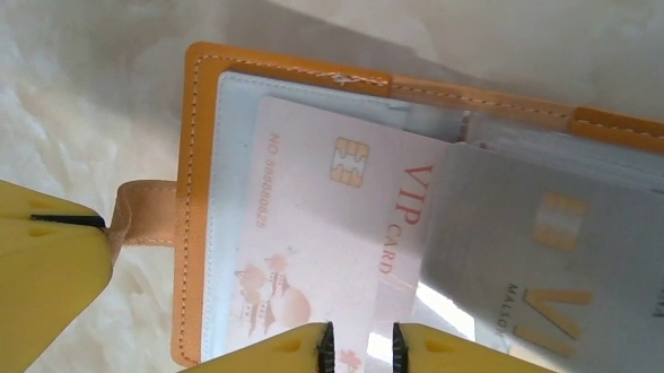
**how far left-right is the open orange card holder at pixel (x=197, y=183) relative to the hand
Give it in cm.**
4.8 centimetres to the left.

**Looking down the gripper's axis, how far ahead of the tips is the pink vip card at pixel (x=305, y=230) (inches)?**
Approximately 1.3 inches.

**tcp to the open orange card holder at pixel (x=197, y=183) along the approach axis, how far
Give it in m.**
Approximately 0.046 metres.

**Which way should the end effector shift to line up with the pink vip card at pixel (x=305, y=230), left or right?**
Left.

